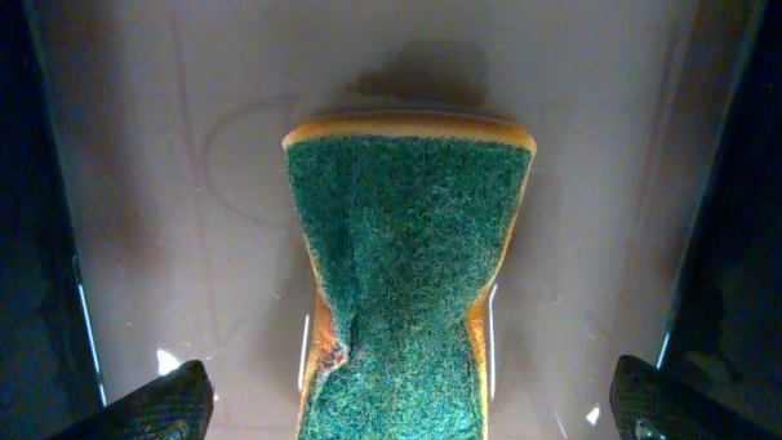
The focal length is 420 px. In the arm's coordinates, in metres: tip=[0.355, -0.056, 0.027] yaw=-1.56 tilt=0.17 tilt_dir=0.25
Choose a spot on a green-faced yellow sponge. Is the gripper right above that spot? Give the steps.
Green-faced yellow sponge: at (408, 180)
Going straight down, the gripper lands at: (411, 368)
Gap right in the image ≈ -0.001 m
Gap up in the image ≈ 0.045 m
Image right, in the arm's axes = (cos(yaw), sin(yaw)) = (cos(-1.56), sin(-1.56)) = (0.011, -1.000)
Image up, in the arm's axes = (-sin(yaw), cos(yaw)) = (1.000, 0.011)
Move = gap right × image right + gap up × image up = -0.001 × (0.011, -1.000) + 0.045 × (1.000, 0.011) = (0.045, 0.001) m
Target = tip + move = (0.355, -0.056) + (0.045, 0.001) = (0.400, -0.055) m
Distance to move = √(0.045² + 0.001²) = 0.045 m
Lined up (within 0.02 m)? 0.045 ≥ 0.02, so no
